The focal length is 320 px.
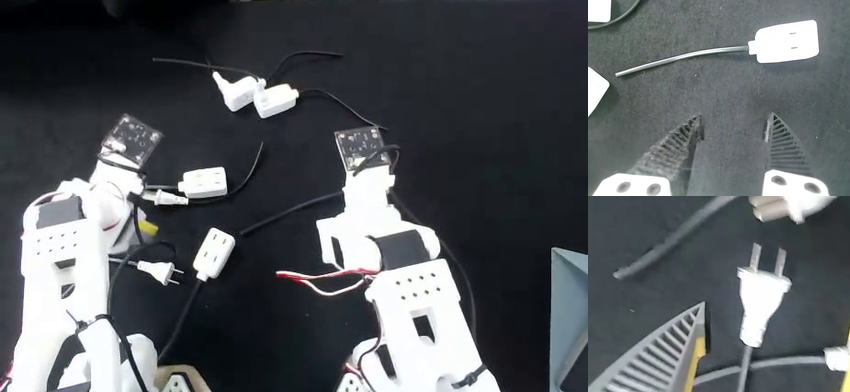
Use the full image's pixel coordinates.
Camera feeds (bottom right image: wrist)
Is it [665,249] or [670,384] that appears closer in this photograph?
[670,384]

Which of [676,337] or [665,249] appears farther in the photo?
[665,249]

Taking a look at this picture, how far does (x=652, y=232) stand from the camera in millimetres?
179

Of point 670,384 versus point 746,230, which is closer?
point 670,384

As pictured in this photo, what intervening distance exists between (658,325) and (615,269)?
4.1 cm

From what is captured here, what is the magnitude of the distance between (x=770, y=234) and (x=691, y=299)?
5.6 centimetres

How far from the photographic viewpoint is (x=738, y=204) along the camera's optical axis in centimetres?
16.2

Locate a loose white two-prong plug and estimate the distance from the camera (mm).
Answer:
(760, 295), 159 mm

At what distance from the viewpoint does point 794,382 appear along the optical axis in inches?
6.89

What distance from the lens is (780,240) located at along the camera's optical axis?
16.0cm

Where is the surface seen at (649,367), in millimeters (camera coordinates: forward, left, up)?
(97, 20, -21)

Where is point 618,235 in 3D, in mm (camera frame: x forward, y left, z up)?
(186, 58, 33)

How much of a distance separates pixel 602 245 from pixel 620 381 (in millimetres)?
120

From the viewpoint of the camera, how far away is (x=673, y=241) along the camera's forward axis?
0.177m

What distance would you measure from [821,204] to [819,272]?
0.034 metres

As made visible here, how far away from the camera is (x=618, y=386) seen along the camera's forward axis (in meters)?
0.089

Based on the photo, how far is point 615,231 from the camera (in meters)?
0.186

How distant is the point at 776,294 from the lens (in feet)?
0.515
